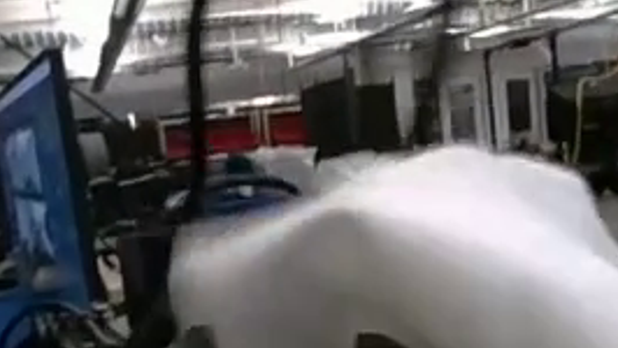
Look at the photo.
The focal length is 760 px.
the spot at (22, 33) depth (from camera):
5010 mm
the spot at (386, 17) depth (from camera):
5156 mm
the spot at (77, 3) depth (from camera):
5022 mm
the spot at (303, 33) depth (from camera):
5095 mm
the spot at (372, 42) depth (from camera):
5150 mm
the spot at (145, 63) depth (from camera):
5036 mm
